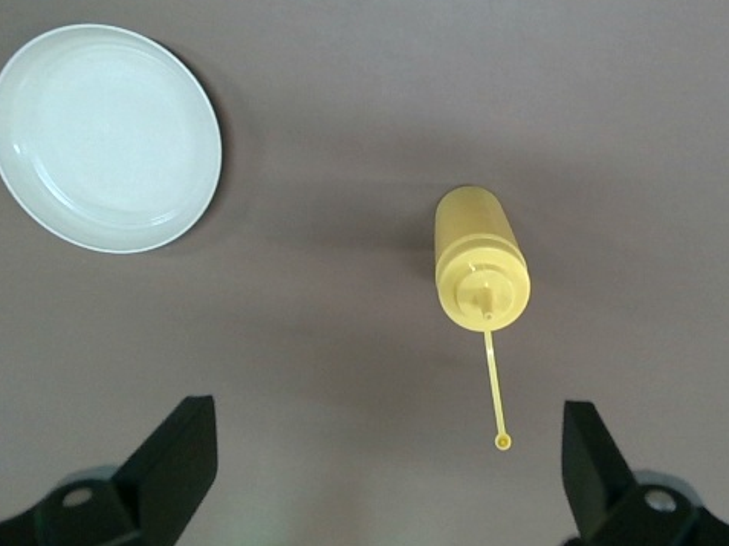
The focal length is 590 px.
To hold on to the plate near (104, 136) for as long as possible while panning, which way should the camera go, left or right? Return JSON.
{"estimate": "left"}

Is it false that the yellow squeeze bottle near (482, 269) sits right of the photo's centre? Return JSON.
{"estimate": "no"}

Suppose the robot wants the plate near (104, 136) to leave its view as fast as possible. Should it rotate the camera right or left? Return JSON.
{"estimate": "right"}

